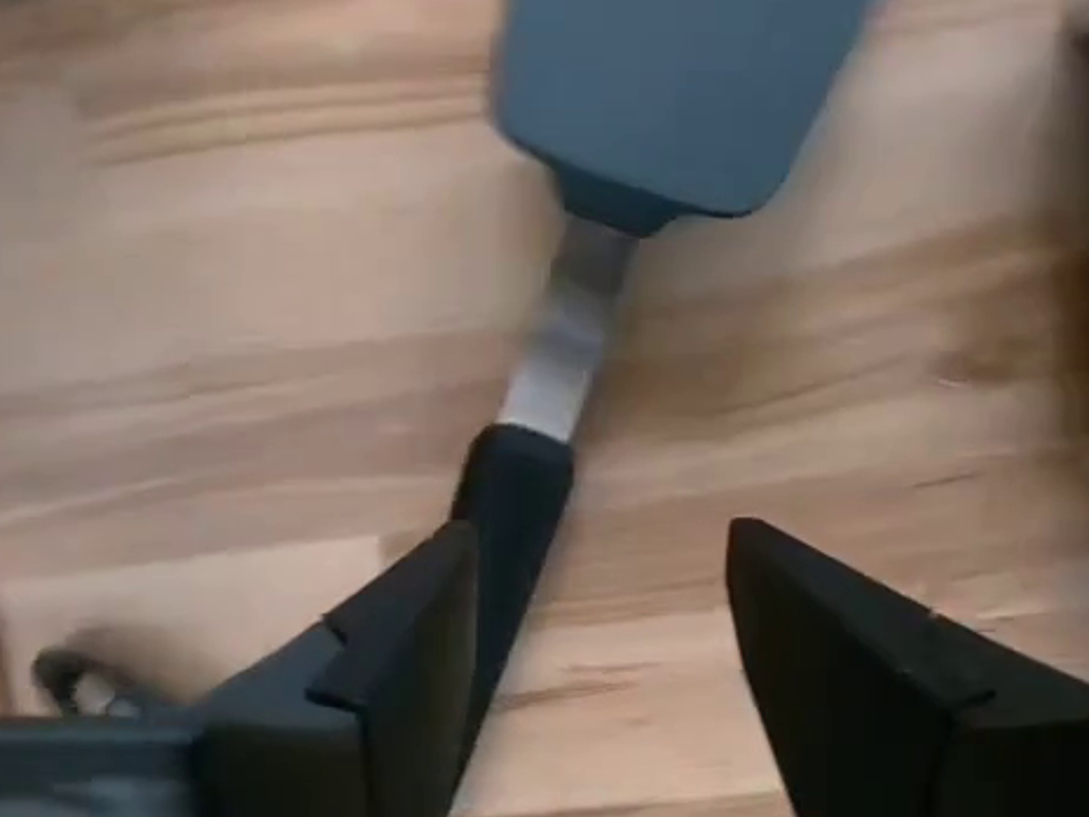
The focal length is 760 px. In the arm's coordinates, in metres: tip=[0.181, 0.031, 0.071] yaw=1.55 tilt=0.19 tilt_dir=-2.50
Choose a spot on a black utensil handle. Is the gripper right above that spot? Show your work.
Black utensil handle: pixel (518, 464)
Spot straight below the gripper: (622, 428)
Offset right in the picture ≈ -0.024 m
Offset up in the picture ≈ -0.006 m
Picture right, in the arm's axes = (cos(yaw), sin(yaw)) = (cos(1.55), sin(1.55)) = (0.021, 1.000)
Picture up, in the arm's axes = (-sin(yaw), cos(yaw)) = (-1.000, 0.021)
Move = offset right * picture right + offset up * picture up = -0.024 * (0.021, 1.000) + (-0.006) * (-1.000, 0.021) = (0.005, -0.024) m
Goal = tip + move = (0.181, 0.031) + (0.005, -0.024) = (0.186, 0.007) m
Length of the move = sqrt(0.005^2 + (-0.024)^2) = 0.025 m
Lined up (within 0.02 m)? 0.025 >= 0.02, so no
